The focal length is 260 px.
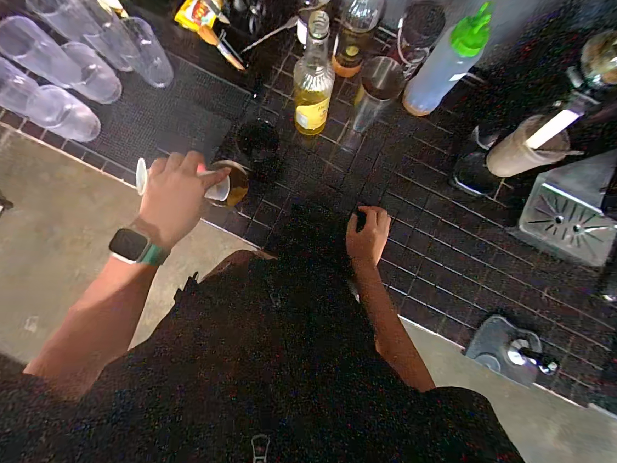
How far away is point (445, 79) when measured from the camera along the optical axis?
0.543 meters

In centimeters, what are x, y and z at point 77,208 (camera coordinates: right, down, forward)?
(-139.2, -14.0, 159.6)

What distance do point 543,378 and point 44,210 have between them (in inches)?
90.69

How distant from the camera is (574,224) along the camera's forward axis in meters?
0.621

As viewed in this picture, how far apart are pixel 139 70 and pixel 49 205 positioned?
1.481 metres

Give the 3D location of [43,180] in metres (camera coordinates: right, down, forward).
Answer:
(-1.499, -0.289, 1.496)

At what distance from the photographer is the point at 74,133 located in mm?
554

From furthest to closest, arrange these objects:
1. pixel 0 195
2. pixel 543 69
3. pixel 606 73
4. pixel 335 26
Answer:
pixel 0 195 > pixel 335 26 > pixel 543 69 > pixel 606 73

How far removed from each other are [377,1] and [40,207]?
1.971 meters

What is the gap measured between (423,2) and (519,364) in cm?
79.4

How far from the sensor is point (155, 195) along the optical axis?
35.2 cm

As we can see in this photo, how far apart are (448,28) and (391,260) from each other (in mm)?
481

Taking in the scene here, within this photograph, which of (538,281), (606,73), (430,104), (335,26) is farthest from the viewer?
(538,281)

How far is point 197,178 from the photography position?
0.376m

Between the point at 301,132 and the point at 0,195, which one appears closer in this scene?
the point at 301,132

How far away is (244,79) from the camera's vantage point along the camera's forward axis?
0.621 meters

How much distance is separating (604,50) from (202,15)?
2.290 ft

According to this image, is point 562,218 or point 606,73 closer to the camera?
point 606,73

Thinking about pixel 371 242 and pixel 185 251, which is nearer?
pixel 371 242

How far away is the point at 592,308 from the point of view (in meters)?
0.575

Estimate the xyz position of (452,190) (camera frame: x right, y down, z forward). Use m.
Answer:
(0.349, -0.100, 0.642)

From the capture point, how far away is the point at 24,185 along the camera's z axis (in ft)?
4.791

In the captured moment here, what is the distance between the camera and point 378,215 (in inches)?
22.89
